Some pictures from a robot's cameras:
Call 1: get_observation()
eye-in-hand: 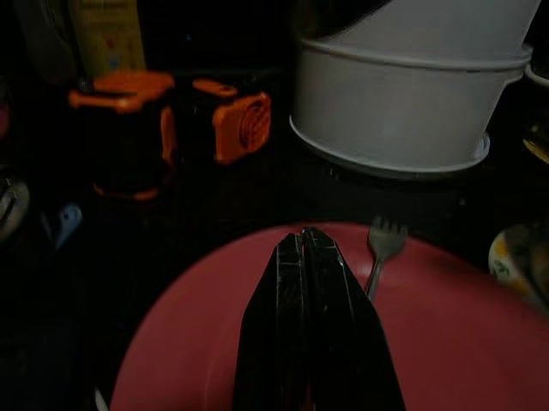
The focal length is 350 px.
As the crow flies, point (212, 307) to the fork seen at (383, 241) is 0.120 m.
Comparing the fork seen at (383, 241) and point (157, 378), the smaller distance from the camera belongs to point (157, 378).
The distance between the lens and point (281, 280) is 0.080 m.
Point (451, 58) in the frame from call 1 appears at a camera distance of 0.282 m.
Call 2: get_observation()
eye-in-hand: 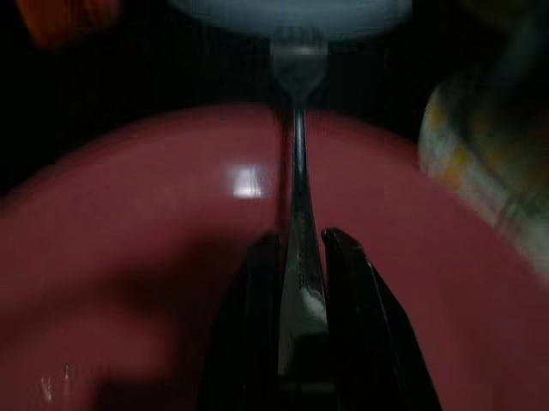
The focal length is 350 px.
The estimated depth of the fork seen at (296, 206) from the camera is 0.119 m.
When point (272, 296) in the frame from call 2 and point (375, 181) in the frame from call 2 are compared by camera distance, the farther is point (375, 181) in the frame from call 2.
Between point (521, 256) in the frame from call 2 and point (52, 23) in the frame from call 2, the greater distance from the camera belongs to point (52, 23) in the frame from call 2.
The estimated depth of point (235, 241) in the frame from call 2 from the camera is 0.142 m.
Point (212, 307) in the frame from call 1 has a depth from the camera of 0.187 m.
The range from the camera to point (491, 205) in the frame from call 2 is 0.155 m.
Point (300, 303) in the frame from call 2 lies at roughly 0.085 m from the camera.
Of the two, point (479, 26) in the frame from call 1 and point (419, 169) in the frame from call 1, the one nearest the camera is point (479, 26) in the frame from call 1.
